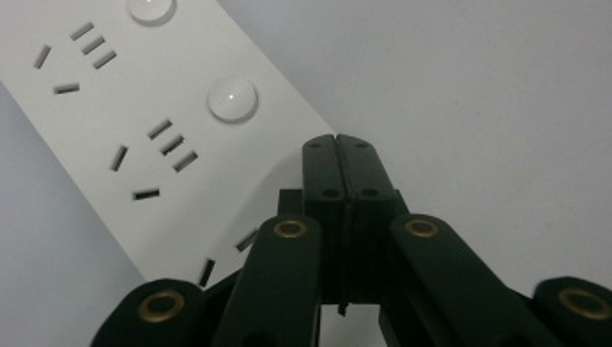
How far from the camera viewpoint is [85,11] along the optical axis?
12.0 centimetres

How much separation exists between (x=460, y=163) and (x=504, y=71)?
4.2cm

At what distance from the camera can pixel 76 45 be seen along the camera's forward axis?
0.118m

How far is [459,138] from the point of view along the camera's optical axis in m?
0.142

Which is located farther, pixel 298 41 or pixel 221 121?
pixel 298 41

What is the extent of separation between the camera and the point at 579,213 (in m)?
0.134

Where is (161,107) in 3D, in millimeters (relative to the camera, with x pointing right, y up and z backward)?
(-42, 19, -113)

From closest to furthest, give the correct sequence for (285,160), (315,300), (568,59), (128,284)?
(315,300) → (285,160) → (128,284) → (568,59)

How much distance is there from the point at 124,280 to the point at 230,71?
0.080 metres

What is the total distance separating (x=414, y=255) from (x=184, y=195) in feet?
0.217

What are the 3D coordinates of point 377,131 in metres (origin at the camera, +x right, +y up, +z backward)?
(0.026, 0.015, -0.142)

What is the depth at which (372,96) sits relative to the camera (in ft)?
0.479

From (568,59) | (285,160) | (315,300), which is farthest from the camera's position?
(568,59)

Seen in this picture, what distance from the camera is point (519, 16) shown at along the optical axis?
15.5 cm

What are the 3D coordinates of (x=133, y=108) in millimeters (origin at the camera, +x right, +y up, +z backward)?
(-51, 19, -113)

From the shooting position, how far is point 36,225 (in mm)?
135

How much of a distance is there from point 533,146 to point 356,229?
0.318 ft

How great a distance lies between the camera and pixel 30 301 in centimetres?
12.8

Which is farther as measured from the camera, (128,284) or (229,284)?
(128,284)

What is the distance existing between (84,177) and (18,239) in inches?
2.04

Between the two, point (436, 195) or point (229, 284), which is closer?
point (229, 284)

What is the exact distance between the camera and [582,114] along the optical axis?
0.144m

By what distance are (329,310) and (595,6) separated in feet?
0.532
